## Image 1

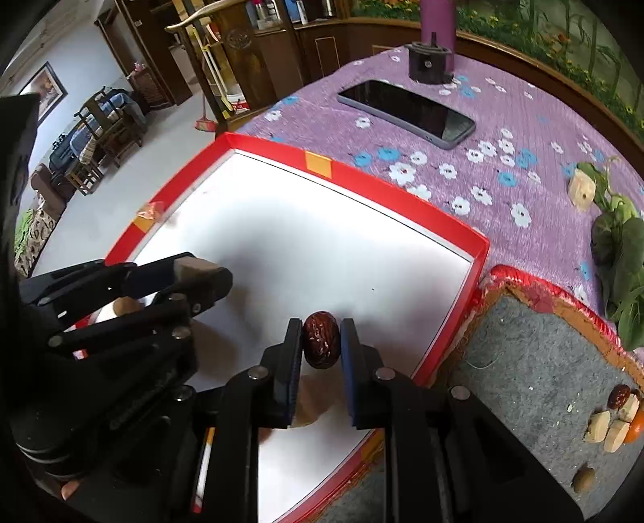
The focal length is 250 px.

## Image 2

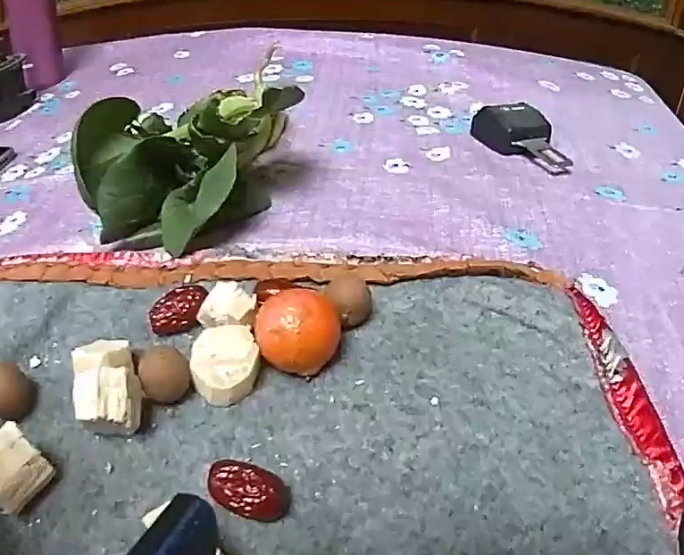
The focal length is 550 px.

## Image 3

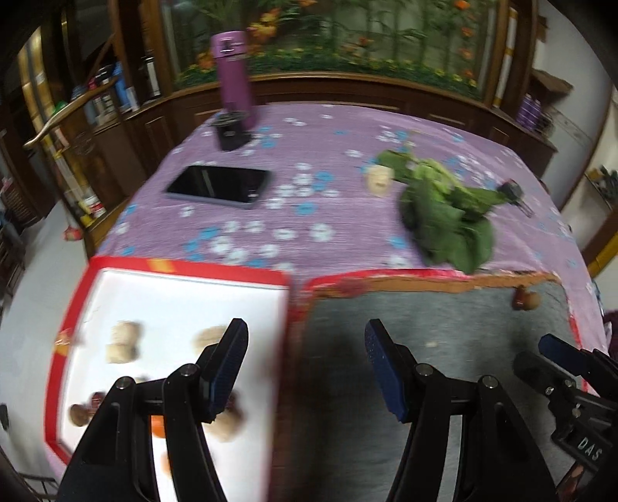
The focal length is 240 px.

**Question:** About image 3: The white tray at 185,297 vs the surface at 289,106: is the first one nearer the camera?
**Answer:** yep

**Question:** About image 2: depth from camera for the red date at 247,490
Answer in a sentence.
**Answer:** From the lens, the red date at 247,490 is about 16.9 cm away.

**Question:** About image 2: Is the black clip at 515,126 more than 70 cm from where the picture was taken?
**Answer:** nope

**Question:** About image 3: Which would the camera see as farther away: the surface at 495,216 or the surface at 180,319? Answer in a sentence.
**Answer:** Seen from the camera, of the surface at 495,216 and the surface at 180,319 the further one is the surface at 495,216.

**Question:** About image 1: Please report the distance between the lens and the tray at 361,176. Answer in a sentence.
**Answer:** The tray at 361,176 is at a depth of 16.2 cm.

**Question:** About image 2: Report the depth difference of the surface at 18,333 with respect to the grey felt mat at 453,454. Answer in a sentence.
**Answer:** Compared with the grey felt mat at 453,454, the surface at 18,333 is farther from the lens by 5.1 cm.

